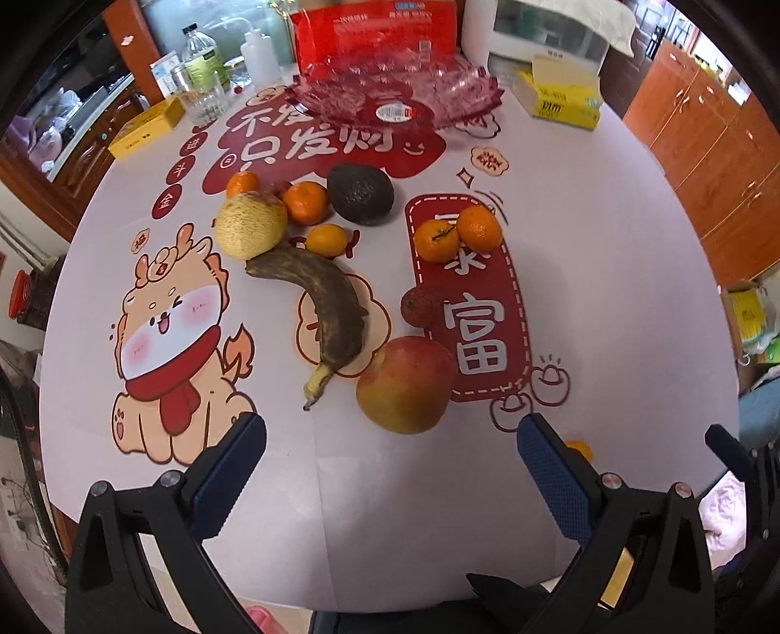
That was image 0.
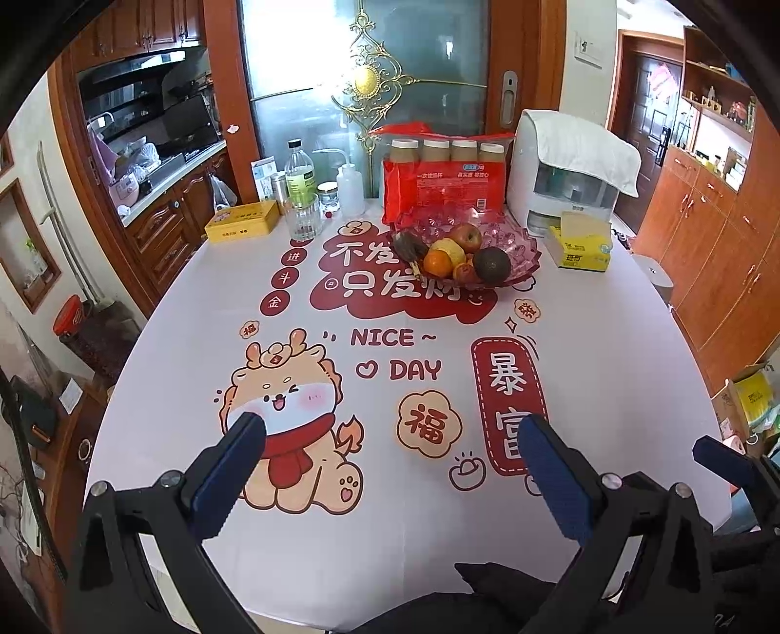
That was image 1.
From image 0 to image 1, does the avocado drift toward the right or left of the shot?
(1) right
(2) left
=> (1) right
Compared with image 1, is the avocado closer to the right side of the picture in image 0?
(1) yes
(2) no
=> (2) no
